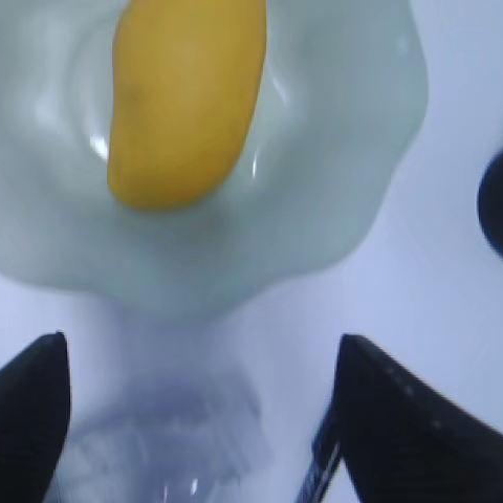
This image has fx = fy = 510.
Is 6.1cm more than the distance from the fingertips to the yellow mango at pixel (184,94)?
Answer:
no
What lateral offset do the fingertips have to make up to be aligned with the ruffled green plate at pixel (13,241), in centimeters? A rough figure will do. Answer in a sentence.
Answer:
The lateral move that lines the hand up with the ruffled green plate at pixel (13,241) is 9cm to the left.
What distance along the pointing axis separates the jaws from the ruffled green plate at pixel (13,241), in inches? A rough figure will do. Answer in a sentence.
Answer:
Measured along the approach axis, the fingertips are short of the ruffled green plate at pixel (13,241) by 5in.
